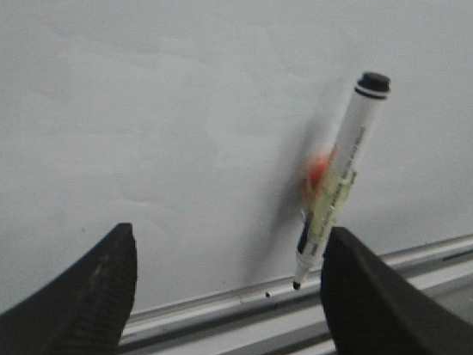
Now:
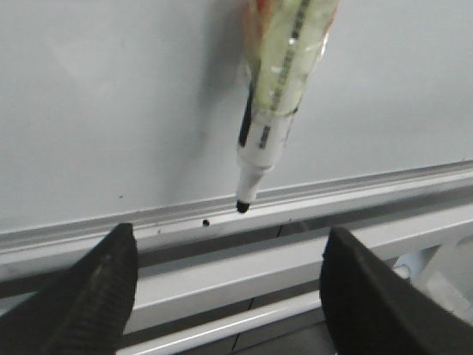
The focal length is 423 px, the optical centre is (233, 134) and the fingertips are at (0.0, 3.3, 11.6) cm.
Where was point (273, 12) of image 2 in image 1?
[321, 193]
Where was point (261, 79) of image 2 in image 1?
[313, 222]
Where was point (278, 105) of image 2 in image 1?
[322, 234]
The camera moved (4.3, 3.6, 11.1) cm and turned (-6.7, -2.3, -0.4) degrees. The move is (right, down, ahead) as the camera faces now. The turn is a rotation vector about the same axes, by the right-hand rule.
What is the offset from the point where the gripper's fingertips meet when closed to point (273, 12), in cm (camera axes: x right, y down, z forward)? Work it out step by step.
Match in image 1: (321, 193)
Lens distortion: small
Without the rotation = (321, 193) rotated by (6.7, 2.3, 0.4) degrees = (338, 144)
Disparity in y = 144 - 12 = 132 px
Pixels from centre = 144 - 134 = 10 px
Depth = (focal length · move down - pixels from centre · move ahead) / disparity = (423 · 3.6 - 10 · 11.1) / 132 = (1522.8 - 111) / 132 = 1411.8 / 132 = 10.7 cm
Right of the camera = (x - centre x) · depth / focal length = (273 - 233) · 10.7 / 423 = 1.0 cm
Down from the camera = (y - centre y) · depth / focal length = (12 - 134) · 10.7 / 423 = -3.1 cm
From the fingertips = (right, down, depth) - fingertips = (1.0, -3.1, 10.7) - (0.0, 3.3, 11.6) = (1.0, -6.4, -0.9) cm
Between the fingers? no
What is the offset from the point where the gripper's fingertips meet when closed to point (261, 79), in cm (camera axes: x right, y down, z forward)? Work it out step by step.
Match in image 1: (313, 222)
Lens distortion: small
Without the rotation = (313, 222) rotated by (6.7, 2.3, 0.4) degrees = (329, 173)
Disparity in y = 173 - 79 = 94 px
Pixels from centre = 173 - 134 = 39 px
Depth = (focal length · move down - pixels from centre · move ahead) / disparity = (423 · 3.6 - 39 · 11.1) / 94 = (1522.8 - 432.9) / 94 = 1089.9 / 94 = 11.6 cm
Right of the camera = (x - centre x) · depth / focal length = (261 - 233) · 11.6 / 423 = 0.8 cm
Down from the camera = (y - centre y) · depth / focal length = (79 - 134) · 11.6 / 423 = -1.5 cm
From the fingertips = (right, down, depth) - fingertips = (0.8, -1.5, 11.6) - (0.0, 3.3, 11.6) = (0.8, -4.8, 0.0) cm
Between the fingers? no
